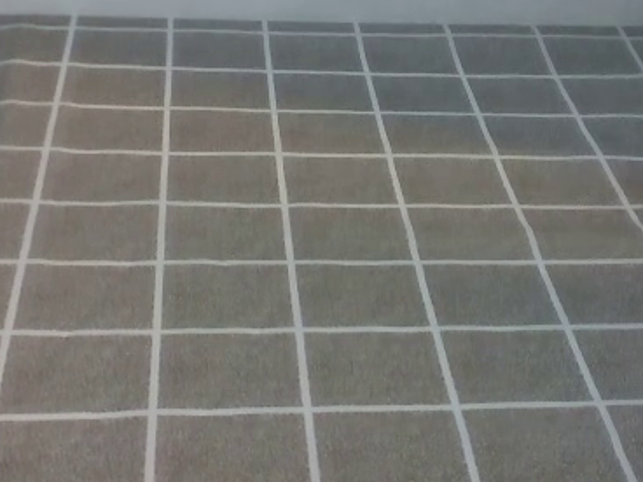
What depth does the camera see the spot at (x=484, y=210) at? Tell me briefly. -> Approximately 0.475 m.
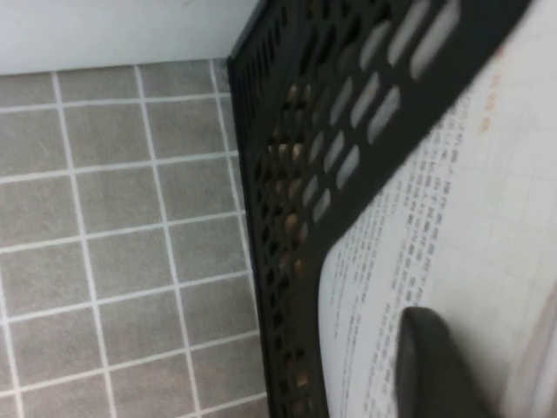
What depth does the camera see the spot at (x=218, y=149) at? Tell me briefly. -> Approximately 0.387 m.
